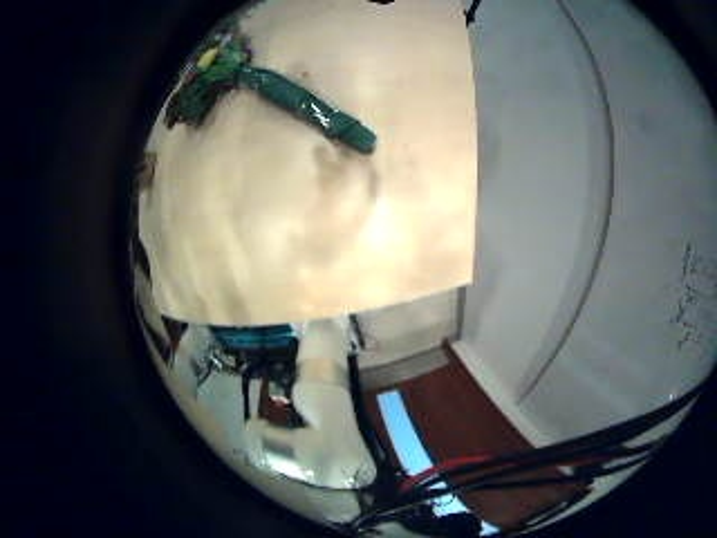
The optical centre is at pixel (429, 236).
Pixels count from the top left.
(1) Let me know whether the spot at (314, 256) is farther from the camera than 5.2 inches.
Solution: Yes
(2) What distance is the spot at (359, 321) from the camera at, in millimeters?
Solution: It's 1160 millimeters away.
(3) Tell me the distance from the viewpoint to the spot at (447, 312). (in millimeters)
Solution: 1504 millimeters.
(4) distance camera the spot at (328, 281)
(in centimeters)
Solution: Approximately 27.1 centimeters.
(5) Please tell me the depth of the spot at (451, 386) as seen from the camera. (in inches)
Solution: Roughly 47.1 inches.
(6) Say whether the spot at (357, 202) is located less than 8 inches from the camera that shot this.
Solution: No
